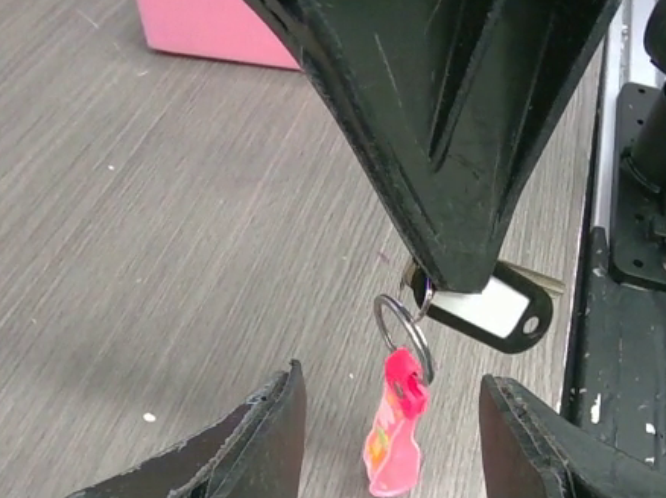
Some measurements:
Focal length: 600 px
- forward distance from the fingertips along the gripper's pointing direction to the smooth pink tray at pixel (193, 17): 33.2cm
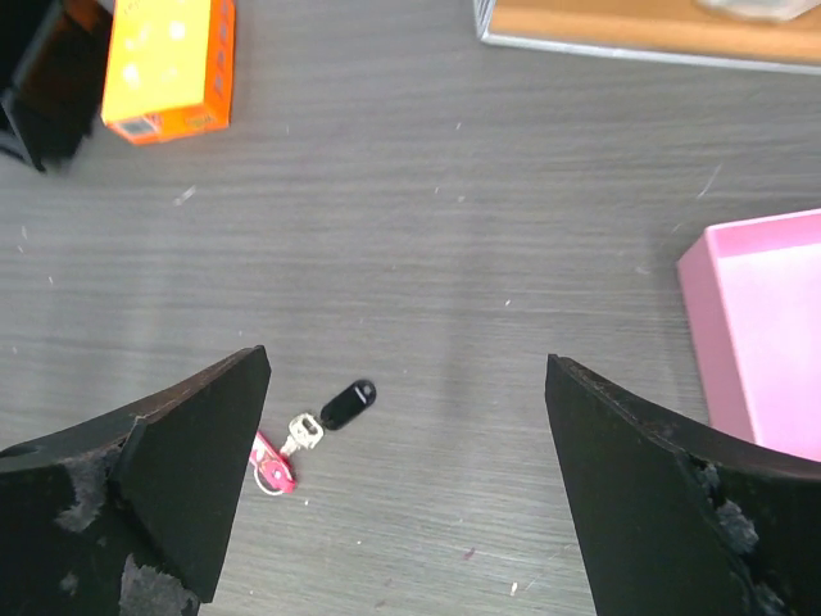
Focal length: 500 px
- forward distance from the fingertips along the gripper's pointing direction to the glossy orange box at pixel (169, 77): 34.9cm
